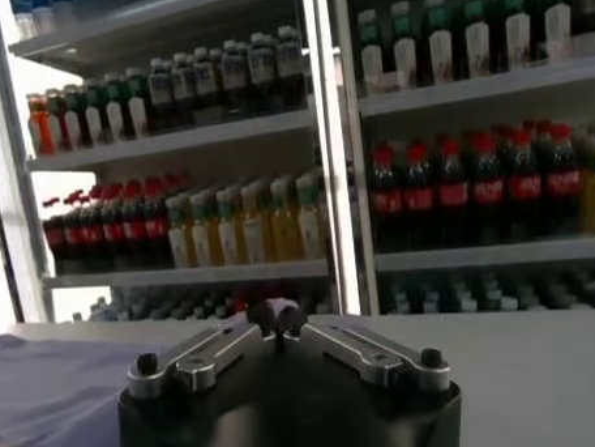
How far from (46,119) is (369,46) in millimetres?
940

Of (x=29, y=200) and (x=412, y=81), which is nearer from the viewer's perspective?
(x=412, y=81)

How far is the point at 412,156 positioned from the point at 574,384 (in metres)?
0.717

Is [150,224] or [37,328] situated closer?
[37,328]

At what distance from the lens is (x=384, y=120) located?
50.22 inches

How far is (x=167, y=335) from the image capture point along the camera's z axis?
0.527 m

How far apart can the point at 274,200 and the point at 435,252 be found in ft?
1.294

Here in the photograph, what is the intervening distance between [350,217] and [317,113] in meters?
0.230

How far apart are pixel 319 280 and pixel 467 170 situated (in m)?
0.518

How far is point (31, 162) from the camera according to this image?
1237 millimetres

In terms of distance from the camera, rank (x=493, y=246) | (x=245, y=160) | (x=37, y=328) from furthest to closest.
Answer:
(x=245, y=160)
(x=493, y=246)
(x=37, y=328)

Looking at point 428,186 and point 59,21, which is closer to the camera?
point 428,186

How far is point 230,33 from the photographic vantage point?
128.8 centimetres

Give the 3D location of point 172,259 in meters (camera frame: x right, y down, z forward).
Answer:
(-0.350, 0.100, 1.187)

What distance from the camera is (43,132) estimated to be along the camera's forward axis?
123.1 cm

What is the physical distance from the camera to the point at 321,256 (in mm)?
1053

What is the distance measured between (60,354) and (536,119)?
126.2 centimetres

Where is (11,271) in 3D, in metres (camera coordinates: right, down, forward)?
(-0.835, 0.139, 1.193)

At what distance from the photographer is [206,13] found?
1.140 meters

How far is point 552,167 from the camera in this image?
0.923 metres

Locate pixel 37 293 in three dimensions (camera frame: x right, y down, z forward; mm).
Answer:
(-1313, 352, 2078)

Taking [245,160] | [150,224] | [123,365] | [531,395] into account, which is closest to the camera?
[531,395]

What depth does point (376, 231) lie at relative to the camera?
3.360 ft
